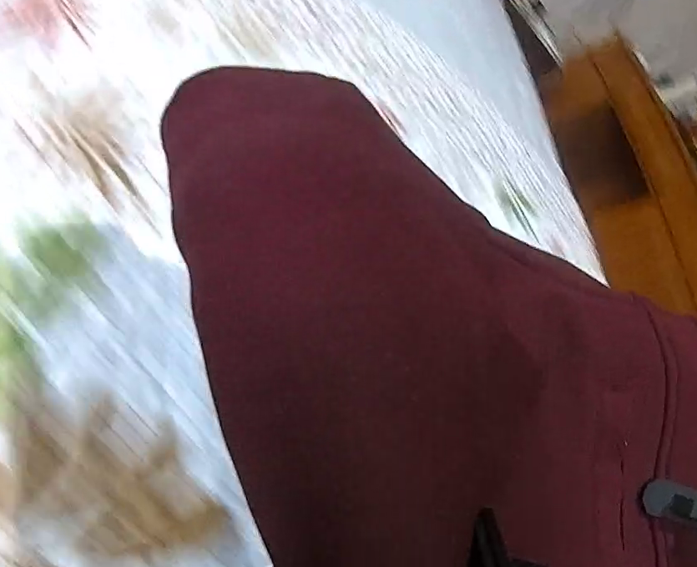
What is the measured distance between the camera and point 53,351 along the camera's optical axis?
0.580 feet

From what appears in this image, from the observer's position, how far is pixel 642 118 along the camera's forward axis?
1.745 metres

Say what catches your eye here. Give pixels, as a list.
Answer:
- maroon pants [406,341]

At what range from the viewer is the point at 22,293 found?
0.584 ft

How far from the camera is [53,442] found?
158mm

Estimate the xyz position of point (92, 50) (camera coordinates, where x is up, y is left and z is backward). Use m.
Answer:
(0.142, 0.149, -0.251)

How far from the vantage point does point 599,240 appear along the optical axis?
5.693ft

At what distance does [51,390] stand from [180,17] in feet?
0.880

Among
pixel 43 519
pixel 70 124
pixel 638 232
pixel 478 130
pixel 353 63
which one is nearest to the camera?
pixel 43 519

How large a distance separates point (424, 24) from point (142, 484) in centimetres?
65.6

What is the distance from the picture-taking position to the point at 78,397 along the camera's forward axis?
6.91 inches

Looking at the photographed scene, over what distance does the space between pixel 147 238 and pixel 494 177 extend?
0.425 metres

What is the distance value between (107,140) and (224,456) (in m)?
0.168

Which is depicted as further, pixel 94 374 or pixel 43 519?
pixel 94 374

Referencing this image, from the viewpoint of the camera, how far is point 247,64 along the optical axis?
34.1cm

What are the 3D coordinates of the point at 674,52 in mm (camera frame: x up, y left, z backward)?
(1209, -1474, -1930)

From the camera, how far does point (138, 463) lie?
17.6cm

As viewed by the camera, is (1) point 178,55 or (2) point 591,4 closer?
(1) point 178,55
